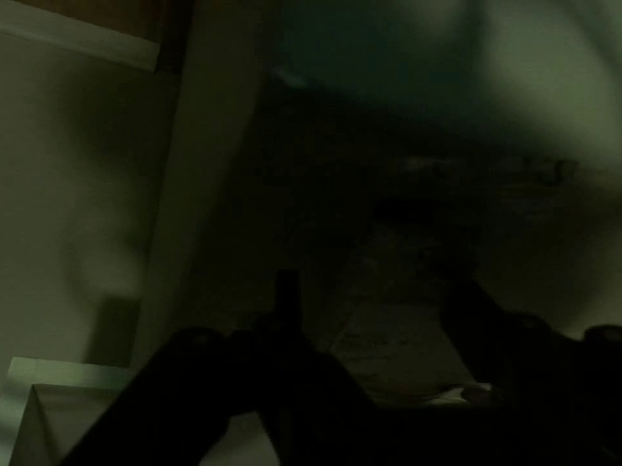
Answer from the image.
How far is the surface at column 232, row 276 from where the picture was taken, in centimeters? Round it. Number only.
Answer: 18
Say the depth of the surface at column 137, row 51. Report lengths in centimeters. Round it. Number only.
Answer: 98
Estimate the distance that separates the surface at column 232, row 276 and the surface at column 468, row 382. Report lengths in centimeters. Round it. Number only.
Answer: 18
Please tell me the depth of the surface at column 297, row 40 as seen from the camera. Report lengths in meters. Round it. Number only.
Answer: 0.12
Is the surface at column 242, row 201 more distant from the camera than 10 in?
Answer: no
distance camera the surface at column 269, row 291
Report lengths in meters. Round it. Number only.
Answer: 0.19
